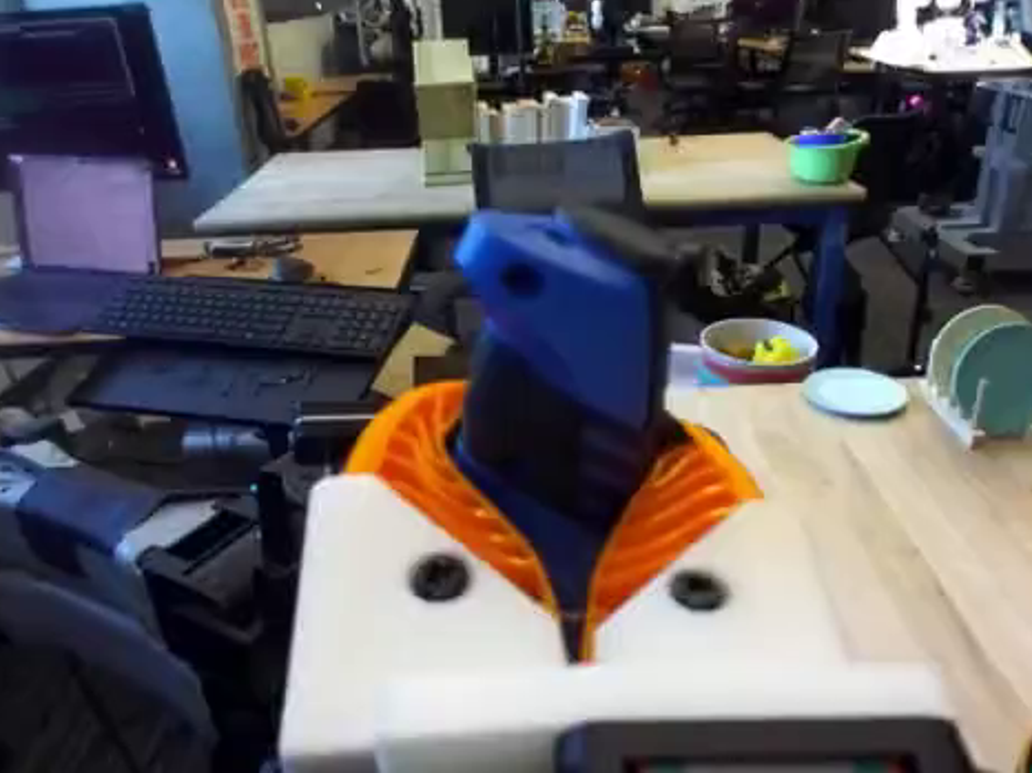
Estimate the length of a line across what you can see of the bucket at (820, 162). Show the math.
Real span ~ 18.4 cm
Edge pixels: (788, 161), (854, 155)
Span in pixels = sqrt((854 - 788)**2 + (161 - 155)**2) = 66 px
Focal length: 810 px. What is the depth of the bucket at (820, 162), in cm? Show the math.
Depth = focal length * real span / span in pixels = 810 * 18.4 / 66 = 225.8 cm
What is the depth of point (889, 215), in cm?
331.1
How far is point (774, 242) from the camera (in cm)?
326.4
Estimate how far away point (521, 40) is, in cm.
464.8
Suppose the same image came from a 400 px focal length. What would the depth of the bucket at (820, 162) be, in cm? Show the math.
Depth = focal length * real span / span in pixels = 400 * 18.4 / 66 = 111.5 cm
